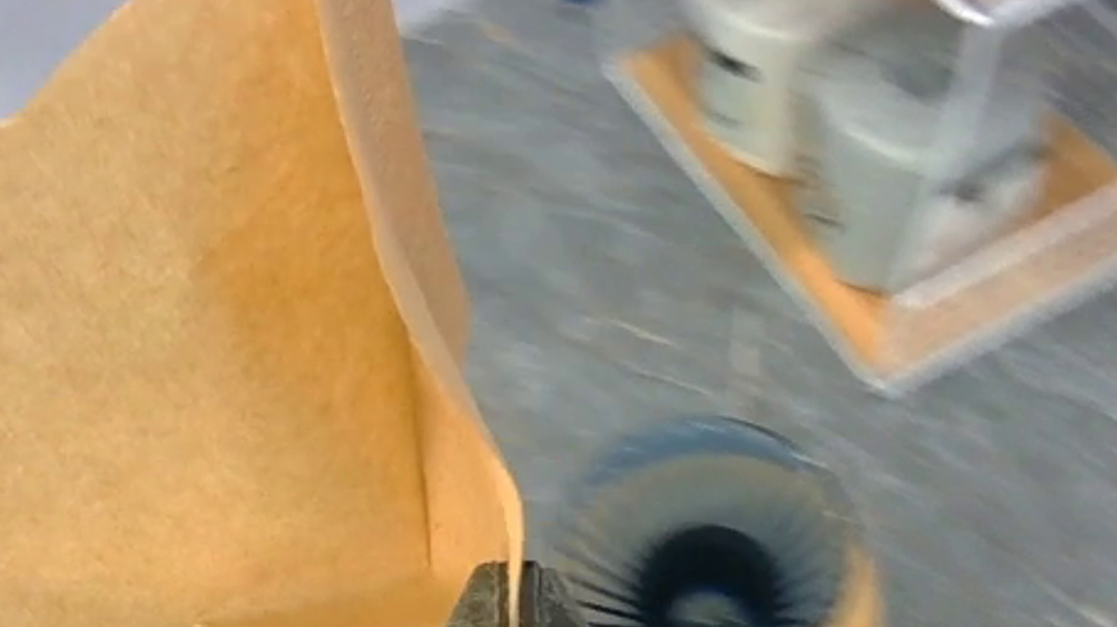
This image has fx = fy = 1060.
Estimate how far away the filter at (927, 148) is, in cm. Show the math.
Real size ≈ 11.2 cm
Edges: (805, 148), (1044, 148)
Apparent size = 1044 − 805 = 239 px
Depth = focal length × real size ÷ apparent size = 1060 × 11.2 ÷ 239 = 49.7 cm
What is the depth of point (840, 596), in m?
0.354
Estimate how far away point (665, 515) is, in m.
0.389
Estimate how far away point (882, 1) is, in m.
0.538
